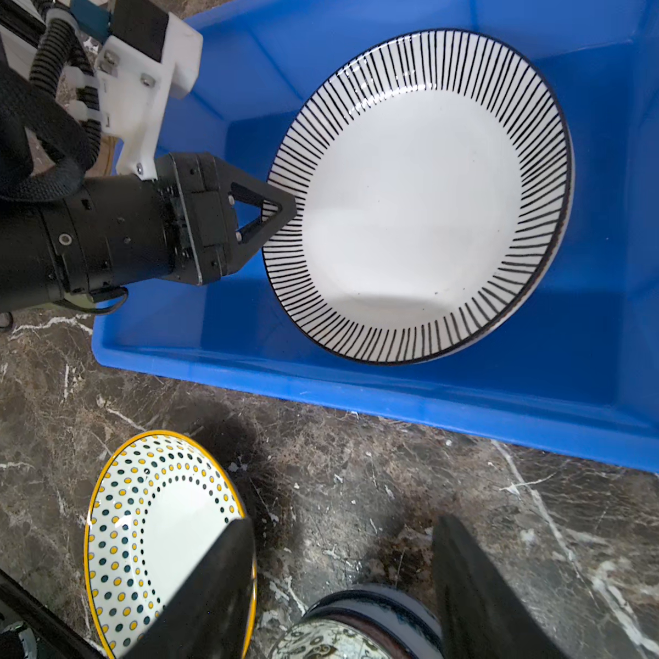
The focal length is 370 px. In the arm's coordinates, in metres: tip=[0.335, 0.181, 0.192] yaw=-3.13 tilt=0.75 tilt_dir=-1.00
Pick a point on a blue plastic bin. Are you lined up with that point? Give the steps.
Blue plastic bin: at (444, 410)
Where the gripper would land, going straight down: (455, 441)
Error right in the picture ≈ 0.011 m (measured in the arm's xy plane; from this camera angle, the point appears left of the landing spot)
Error up in the picture ≈ 0.026 m
Picture right, in the arm's axes = (cos(yaw), sin(yaw)) = (cos(-3.13), sin(-3.13)) = (-1.000, -0.012)
Picture up, in the arm's axes = (-sin(yaw), cos(yaw)) = (0.012, -1.000)
Move = error right × picture right + error up × picture up = 0.011 × (-1.000, -0.012) + 0.026 × (0.012, -1.000) = (-0.011, -0.026) m
Target = tip + move = (0.335, 0.181) + (-0.011, -0.026) = (0.324, 0.155) m
Length of the move = √((-0.011)² + (-0.026)²) = 0.028 m
Lined up (within 0.02 m)? 0.028 ≥ 0.02, so no
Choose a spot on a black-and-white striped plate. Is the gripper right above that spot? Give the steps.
Black-and-white striped plate: at (416, 199)
Where the gripper would land, going straight down: (455, 441)
Error right in the picture ≈ -0.012 m
Error up in the picture ≈ 0.152 m
Picture right, in the arm's axes = (cos(yaw), sin(yaw)) = (cos(-3.13), sin(-3.13)) = (-1.000, -0.012)
Picture up, in the arm's axes = (-sin(yaw), cos(yaw)) = (0.012, -1.000)
Move = error right × picture right + error up × picture up = -0.012 × (-1.000, -0.012) + 0.152 × (0.012, -1.000) = (0.014, -0.152) m
Target = tip + move = (0.335, 0.181) + (0.014, -0.152) = (0.349, 0.029) m
Length of the move = √(0.014² + (-0.152)²) = 0.153 m
Lined up (within 0.02 m)? 0.153 ≥ 0.02, so no
